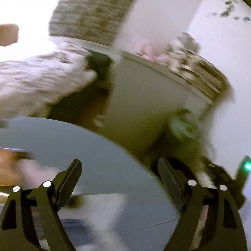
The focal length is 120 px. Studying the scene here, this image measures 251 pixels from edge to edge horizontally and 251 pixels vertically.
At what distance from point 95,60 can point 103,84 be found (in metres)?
0.54

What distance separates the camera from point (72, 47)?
1.16 m

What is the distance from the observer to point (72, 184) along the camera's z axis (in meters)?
0.08

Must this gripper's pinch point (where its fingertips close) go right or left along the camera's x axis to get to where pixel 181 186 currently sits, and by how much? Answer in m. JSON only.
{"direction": "right", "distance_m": 0.047}

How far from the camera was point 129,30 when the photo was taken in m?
1.27

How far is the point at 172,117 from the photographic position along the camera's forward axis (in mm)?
595

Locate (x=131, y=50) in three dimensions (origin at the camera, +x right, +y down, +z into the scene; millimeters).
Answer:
(91, -1054, 1442)

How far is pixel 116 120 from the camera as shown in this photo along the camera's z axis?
27.85 inches

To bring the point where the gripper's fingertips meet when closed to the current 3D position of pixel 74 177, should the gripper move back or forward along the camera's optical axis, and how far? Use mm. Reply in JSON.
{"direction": "back", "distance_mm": 40}

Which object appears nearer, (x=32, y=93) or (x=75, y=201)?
(x=75, y=201)

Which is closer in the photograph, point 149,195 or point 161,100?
point 149,195

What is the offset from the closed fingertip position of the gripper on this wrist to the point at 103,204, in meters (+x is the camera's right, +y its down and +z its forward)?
(-0.031, 0.096, 0.038)

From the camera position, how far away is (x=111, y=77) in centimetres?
167.7

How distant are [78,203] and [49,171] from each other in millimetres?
77

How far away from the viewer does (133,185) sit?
220mm

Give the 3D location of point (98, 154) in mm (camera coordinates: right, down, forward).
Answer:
(-59, 62, 248)

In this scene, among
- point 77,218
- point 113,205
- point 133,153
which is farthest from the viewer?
point 133,153

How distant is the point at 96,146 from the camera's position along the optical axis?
26.2 centimetres

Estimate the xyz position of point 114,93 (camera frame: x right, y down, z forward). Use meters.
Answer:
(-0.057, -0.170, 0.612)

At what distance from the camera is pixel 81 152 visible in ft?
0.76

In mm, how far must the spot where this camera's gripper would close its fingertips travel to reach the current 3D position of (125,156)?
149

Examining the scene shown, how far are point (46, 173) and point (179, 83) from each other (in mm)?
644

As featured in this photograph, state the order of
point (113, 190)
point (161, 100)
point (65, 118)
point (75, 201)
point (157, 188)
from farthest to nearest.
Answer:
point (65, 118)
point (161, 100)
point (157, 188)
point (113, 190)
point (75, 201)

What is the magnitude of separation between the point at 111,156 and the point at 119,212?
0.409ft

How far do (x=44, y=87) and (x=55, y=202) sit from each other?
621 mm

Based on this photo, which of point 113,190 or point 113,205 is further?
point 113,190

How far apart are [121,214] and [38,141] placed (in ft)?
0.71
